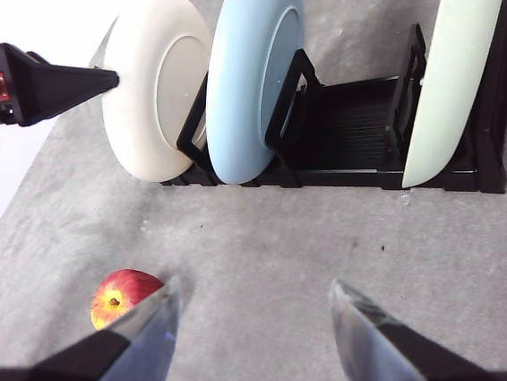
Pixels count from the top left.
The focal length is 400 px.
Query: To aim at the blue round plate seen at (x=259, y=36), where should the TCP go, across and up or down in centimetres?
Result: right 0.2, up 8.6
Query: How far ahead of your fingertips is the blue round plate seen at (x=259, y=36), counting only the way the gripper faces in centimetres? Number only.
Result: 19.5
